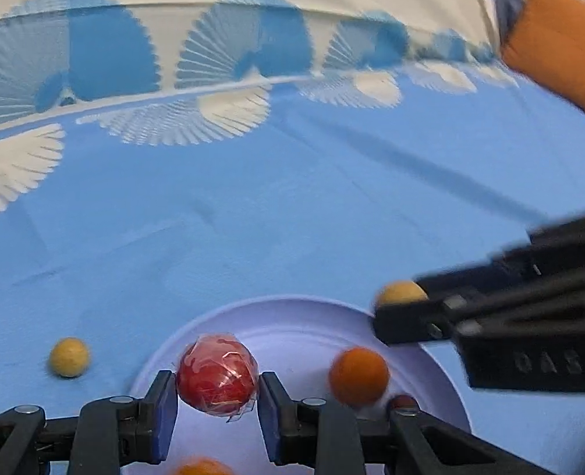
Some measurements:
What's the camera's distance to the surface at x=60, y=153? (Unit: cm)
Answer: 43.4 cm
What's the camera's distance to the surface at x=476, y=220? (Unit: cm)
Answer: 45.8 cm
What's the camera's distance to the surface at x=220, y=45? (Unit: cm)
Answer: 60.8 cm
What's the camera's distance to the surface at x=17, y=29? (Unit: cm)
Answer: 39.5 cm
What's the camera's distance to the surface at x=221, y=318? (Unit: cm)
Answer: 27.0 cm
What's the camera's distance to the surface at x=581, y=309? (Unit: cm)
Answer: 9.9 cm
